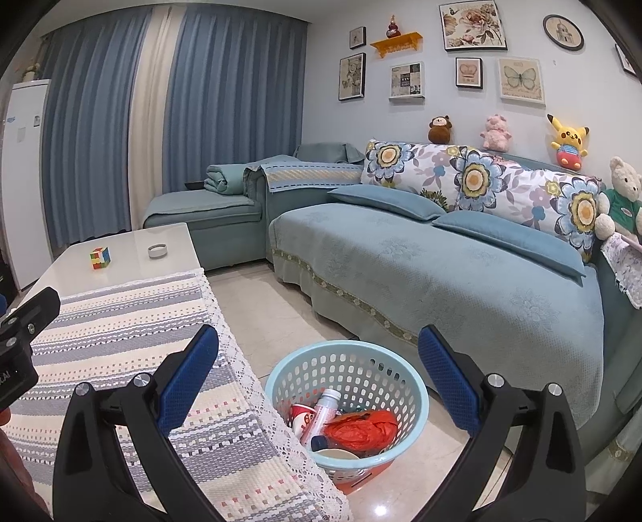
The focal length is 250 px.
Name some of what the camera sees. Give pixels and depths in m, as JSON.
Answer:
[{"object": "pinkish bottle", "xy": [324, 408], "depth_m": 0.445}, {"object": "blue-capped bottle", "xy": [321, 442], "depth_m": 0.369}, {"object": "light blue perforated basket", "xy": [405, 384], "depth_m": 0.399}, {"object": "teal sofa", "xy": [441, 273], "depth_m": 0.612}, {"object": "crumpled red plastic bag", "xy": [358, 430], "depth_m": 0.364}]

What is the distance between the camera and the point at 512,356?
0.424 meters

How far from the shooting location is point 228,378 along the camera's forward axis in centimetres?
29.1

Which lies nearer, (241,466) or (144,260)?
(241,466)

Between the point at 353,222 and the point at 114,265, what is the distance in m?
0.906

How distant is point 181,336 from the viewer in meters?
0.358

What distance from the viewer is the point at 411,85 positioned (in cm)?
132.0

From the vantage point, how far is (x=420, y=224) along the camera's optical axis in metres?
0.963

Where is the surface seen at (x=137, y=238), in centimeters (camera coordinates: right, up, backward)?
(-78.2, 9.3, -84.7)

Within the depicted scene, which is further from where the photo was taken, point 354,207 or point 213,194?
point 213,194

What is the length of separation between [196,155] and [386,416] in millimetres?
2377

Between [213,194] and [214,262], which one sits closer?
[214,262]

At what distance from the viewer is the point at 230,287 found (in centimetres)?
129.8

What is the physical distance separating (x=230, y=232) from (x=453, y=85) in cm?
167.7

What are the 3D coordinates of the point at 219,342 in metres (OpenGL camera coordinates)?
(-0.160, -0.130, -0.355)

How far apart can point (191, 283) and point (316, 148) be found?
1.931m

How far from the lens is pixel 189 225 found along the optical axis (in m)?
1.196

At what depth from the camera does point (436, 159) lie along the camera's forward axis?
109.8 centimetres
